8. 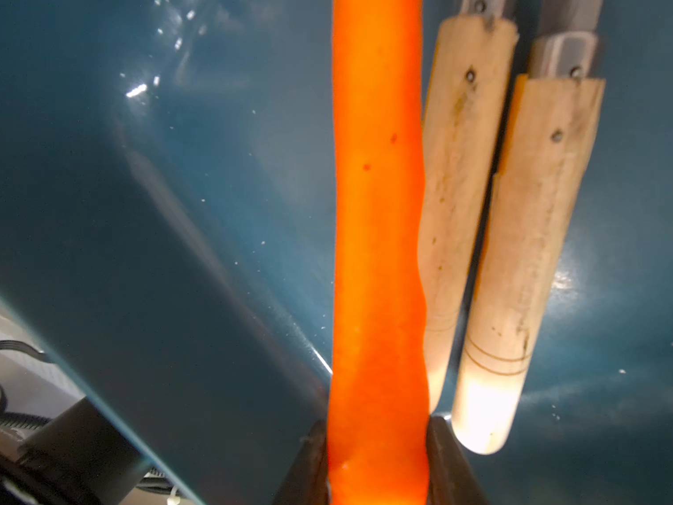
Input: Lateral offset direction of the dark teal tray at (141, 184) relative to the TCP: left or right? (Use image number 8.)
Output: left
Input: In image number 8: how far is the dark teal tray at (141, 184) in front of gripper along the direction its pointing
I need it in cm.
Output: approx. 7.0 cm
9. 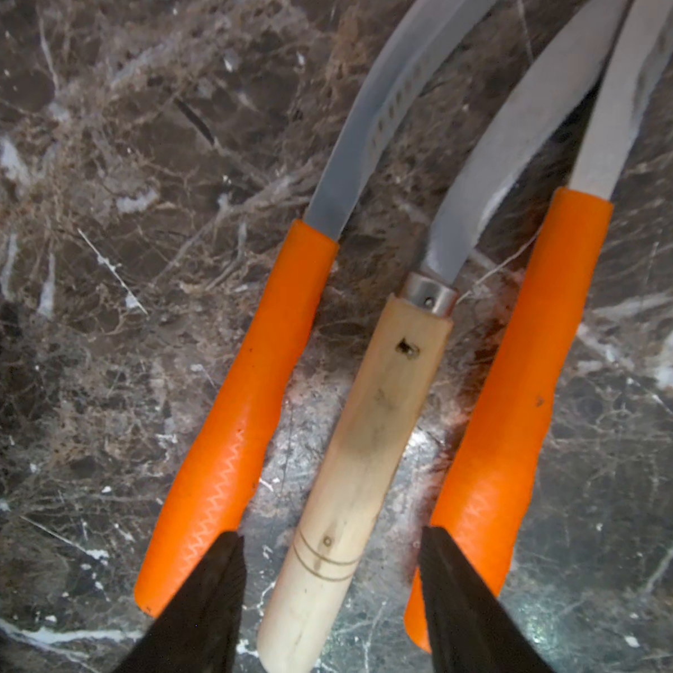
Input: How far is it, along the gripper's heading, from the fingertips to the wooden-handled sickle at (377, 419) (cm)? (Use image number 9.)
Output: approx. 2.5 cm
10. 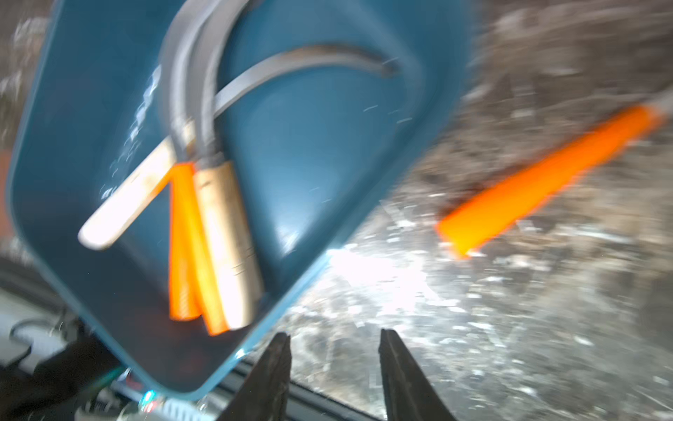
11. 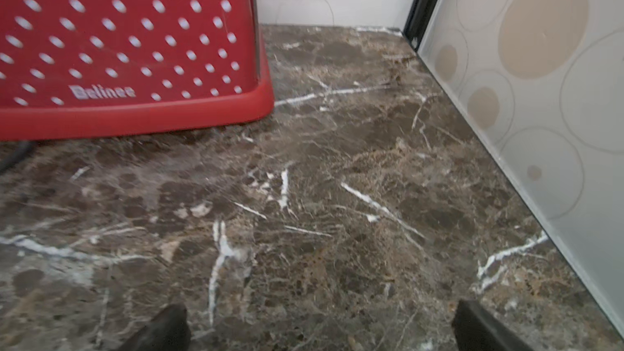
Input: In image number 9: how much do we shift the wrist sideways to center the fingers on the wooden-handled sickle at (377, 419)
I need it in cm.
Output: 1.2 cm right
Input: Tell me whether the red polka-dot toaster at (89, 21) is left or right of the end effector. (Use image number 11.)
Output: left
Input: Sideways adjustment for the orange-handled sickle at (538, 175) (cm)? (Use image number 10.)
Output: 14.0 cm right
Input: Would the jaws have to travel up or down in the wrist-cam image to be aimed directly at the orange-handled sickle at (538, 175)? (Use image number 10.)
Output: up
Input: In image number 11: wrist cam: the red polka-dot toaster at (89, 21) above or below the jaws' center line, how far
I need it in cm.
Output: 8.3 cm up
